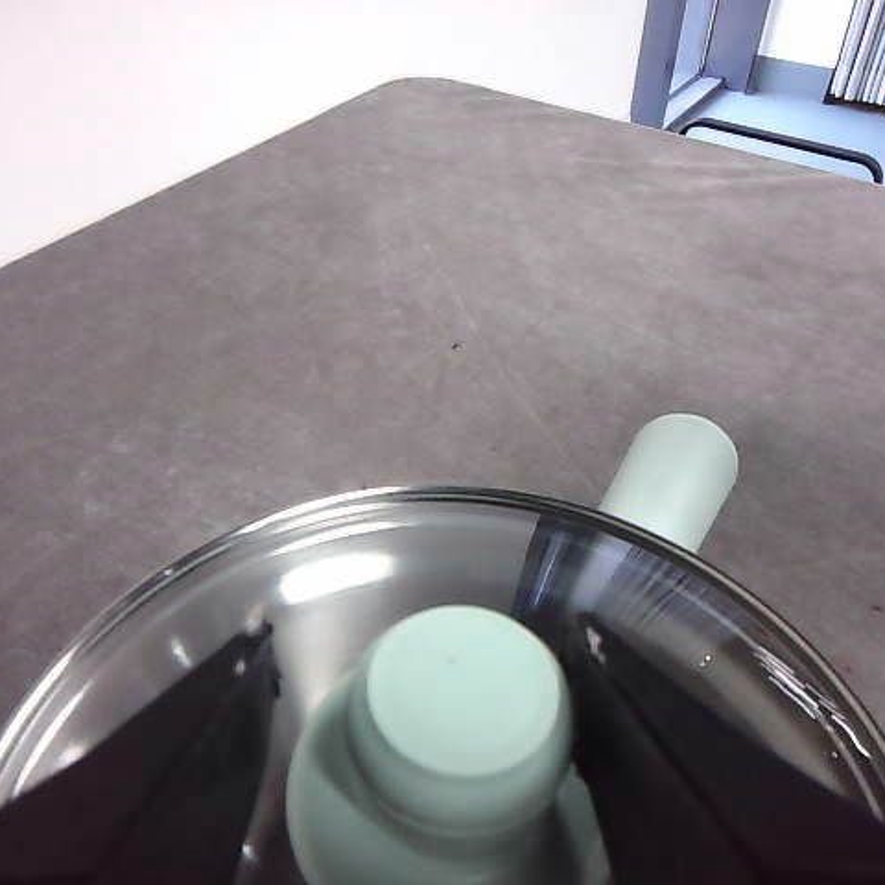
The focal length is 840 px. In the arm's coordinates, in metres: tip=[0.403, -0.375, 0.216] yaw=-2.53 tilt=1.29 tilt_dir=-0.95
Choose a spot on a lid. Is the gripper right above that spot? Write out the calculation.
Lid: at (330, 570)
Going straight down, the gripper lands at: (427, 644)
Error right in the picture ≈ -0.023 m
Error up in the picture ≈ 0.051 m
Picture right, in the arm's axes = (cos(yaw), sin(yaw)) = (cos(-2.53), sin(-2.53)) = (-0.819, -0.574)
Picture up, in the arm's axes = (-sin(yaw), cos(yaw)) = (0.574, -0.819)
Move = error right × picture right + error up × picture up = -0.023 × (-0.819, -0.574) + 0.051 × (0.574, -0.819) = (0.048, -0.029) m
Target = tip + move = (0.403, -0.375) + (0.048, -0.029) = (0.451, -0.404) m
Distance to move = √(0.048² + (-0.029)²) = 0.056 m
Lined up (within 0.02 m)? 0.056 ≥ 0.02, so no
